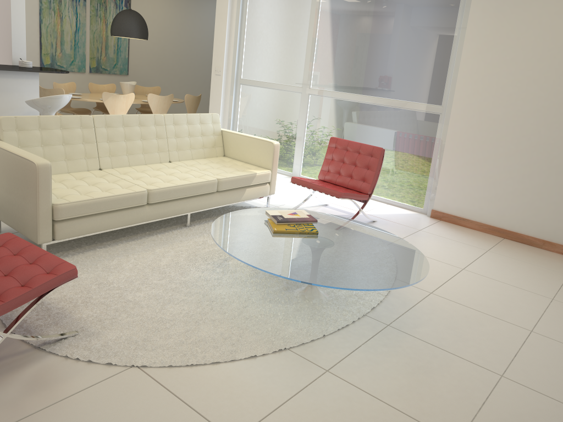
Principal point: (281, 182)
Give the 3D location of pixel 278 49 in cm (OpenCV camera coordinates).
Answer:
(-4, -188, 686)

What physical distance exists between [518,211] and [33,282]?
14.9ft

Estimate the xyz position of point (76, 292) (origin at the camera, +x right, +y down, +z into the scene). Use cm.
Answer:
(-130, 70, 308)

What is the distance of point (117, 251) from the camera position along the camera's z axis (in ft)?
12.3

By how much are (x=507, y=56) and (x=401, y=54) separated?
47.3 inches

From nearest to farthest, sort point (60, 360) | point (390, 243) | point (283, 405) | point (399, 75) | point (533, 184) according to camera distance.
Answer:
point (283, 405)
point (60, 360)
point (390, 243)
point (533, 184)
point (399, 75)

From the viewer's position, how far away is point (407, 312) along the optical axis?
10.8 ft

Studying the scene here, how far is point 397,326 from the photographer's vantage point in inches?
123

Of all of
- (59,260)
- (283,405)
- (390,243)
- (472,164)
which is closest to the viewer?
(283,405)

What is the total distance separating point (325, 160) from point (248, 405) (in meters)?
3.54

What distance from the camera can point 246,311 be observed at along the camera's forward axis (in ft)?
10.1

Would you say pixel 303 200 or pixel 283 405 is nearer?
pixel 283 405

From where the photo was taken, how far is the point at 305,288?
338 centimetres

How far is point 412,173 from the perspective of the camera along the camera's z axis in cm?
581

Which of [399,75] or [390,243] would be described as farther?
[399,75]

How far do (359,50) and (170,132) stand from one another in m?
2.62

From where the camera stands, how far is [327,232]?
350 cm

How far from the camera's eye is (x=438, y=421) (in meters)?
2.28

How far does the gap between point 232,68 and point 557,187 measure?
184 inches

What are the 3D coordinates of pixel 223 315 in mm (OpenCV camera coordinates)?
(-359, 822, 3008)

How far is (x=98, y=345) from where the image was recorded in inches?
101

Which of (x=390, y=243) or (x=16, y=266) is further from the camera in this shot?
(x=390, y=243)

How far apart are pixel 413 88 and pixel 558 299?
9.30 feet
